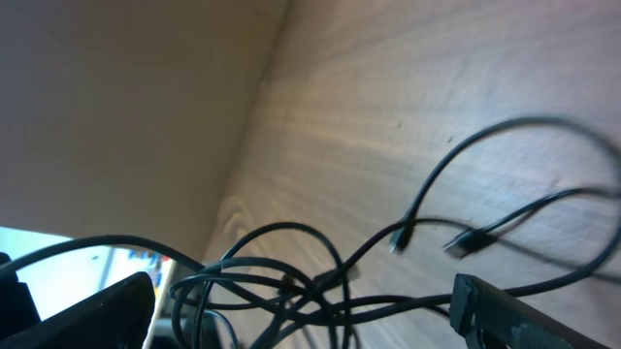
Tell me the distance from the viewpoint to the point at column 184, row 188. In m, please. ~0.797 metres
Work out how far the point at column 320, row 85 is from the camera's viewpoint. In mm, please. ~506 millimetres
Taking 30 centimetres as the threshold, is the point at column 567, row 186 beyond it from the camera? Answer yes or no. No
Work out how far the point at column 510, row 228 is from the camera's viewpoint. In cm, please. ~20.4 centimetres
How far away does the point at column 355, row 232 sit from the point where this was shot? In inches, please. ~13.3 inches
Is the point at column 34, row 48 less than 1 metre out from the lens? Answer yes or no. Yes
